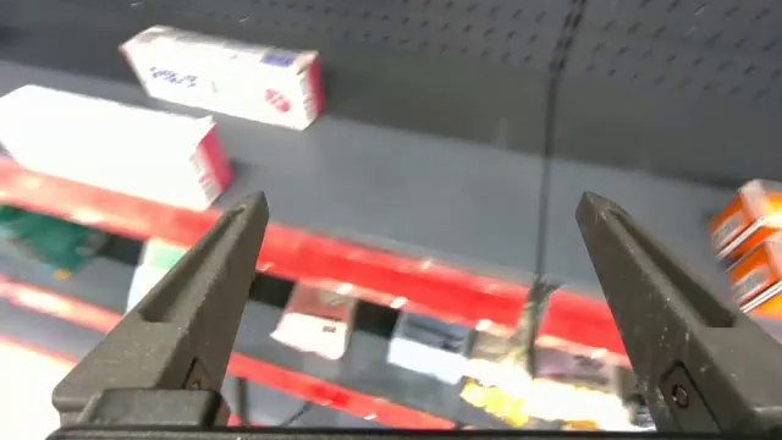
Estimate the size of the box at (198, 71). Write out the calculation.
True size ~ 20.4 cm
Endpoints: (129, 60), (323, 93)
Size in the image = sqrt((323 - 129)**2 + (93 - 60)**2) = 197 px
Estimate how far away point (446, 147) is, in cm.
38.8
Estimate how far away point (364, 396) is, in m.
0.649
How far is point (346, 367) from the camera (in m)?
0.695
